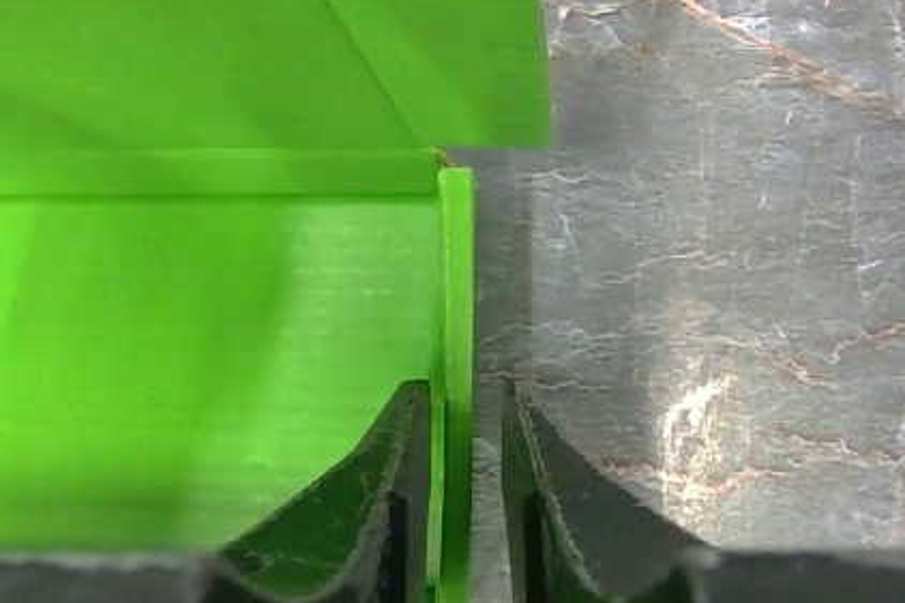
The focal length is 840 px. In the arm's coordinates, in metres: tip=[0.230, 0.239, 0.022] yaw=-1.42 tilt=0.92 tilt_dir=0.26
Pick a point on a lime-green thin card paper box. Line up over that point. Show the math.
Lime-green thin card paper box: pixel (140, 63)
Spot straight below the gripper: (464, 404)
Offset right in the picture: about -0.038 m
Offset up in the picture: about 0.050 m
Picture right, in the arm's axes = (cos(yaw), sin(yaw)) = (cos(-1.42), sin(-1.42)) = (0.150, -0.989)
Picture up, in the arm's axes = (-sin(yaw), cos(yaw)) = (0.989, 0.150)
Move = offset right * picture right + offset up * picture up = -0.038 * (0.150, -0.989) + 0.050 * (0.989, 0.150) = (0.044, 0.045) m
Target = tip + move = (0.230, 0.239) + (0.044, 0.045) = (0.274, 0.284) m
Distance to move = sqrt(0.044^2 + 0.045^2) = 0.063 m
Lined up to begin with (within 0.02 m)? 0.063 >= 0.02, so no
